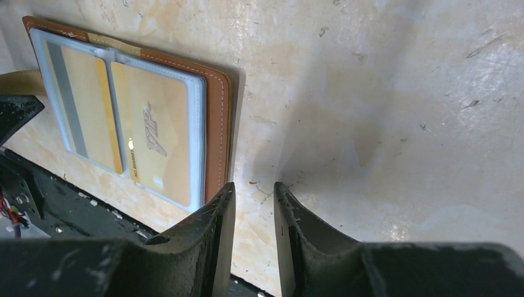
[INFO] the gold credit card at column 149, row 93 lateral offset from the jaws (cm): left 6
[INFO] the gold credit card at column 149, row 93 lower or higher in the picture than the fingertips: higher
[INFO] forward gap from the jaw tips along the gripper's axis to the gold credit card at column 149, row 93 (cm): 4
